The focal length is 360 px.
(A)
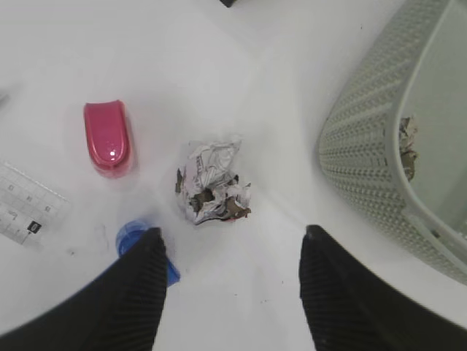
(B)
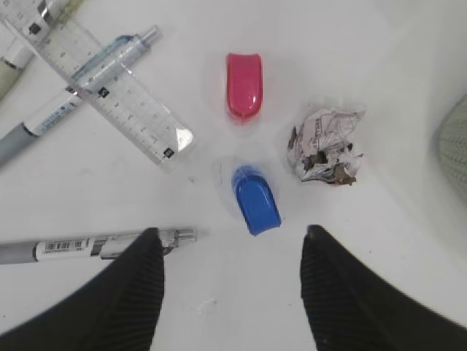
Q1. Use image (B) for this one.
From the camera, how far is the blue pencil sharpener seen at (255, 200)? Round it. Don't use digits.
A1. Seven inches

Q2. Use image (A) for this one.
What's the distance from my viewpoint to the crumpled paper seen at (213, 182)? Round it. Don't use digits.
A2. Seven inches

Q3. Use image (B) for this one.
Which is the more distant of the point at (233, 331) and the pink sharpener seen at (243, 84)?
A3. The point at (233, 331)

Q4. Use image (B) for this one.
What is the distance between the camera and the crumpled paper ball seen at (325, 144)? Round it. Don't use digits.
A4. Eight inches

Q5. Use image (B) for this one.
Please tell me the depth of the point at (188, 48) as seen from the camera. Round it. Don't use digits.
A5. Eight inches

